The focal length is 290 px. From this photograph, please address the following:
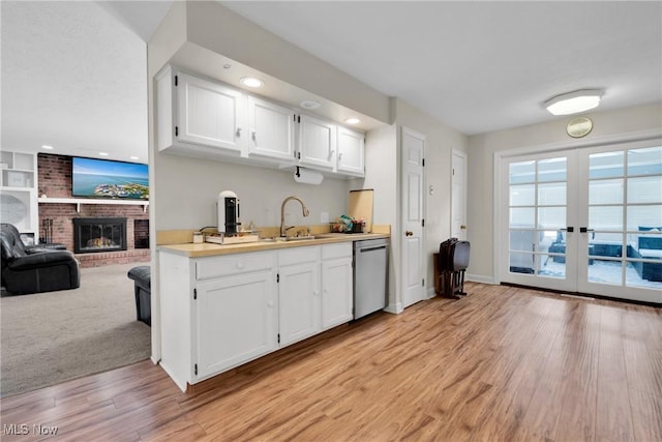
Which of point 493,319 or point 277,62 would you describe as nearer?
point 277,62

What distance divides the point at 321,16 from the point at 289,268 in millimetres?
1894

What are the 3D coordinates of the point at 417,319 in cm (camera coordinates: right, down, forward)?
(96, 110, 323)

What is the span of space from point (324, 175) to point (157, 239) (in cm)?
188

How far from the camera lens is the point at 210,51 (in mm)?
1882

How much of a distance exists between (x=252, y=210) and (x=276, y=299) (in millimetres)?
954

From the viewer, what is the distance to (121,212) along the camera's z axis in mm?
7398

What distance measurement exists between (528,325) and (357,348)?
1.91 meters

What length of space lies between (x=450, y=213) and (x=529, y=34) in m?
2.69

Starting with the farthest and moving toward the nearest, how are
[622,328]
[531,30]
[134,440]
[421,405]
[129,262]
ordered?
[129,262], [622,328], [531,30], [421,405], [134,440]

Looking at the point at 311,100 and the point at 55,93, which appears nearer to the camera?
the point at 311,100

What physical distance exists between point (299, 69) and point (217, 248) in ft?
5.29

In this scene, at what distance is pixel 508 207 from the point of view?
4.75 m

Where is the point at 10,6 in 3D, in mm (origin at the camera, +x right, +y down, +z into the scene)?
(-2233, -1494, 2020)

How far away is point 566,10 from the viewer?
203 centimetres

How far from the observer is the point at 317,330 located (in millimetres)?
2615

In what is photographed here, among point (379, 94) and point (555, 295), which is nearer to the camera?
point (379, 94)

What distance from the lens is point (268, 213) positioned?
9.61 ft

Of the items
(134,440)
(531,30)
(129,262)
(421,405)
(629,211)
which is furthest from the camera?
(129,262)

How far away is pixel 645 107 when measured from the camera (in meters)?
3.69

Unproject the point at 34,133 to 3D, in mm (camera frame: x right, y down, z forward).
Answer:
(-5162, -1532, 5043)

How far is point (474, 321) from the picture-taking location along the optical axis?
10.4ft

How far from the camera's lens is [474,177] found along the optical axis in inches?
198
